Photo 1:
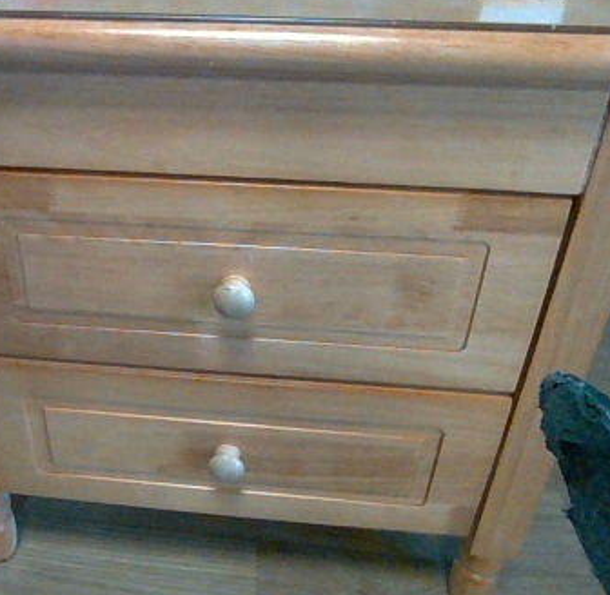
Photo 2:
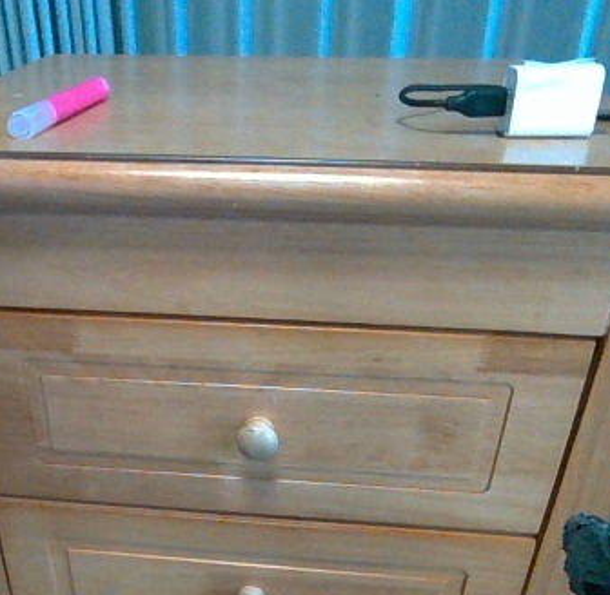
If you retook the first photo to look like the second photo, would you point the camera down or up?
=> up
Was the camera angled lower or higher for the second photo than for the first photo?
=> higher
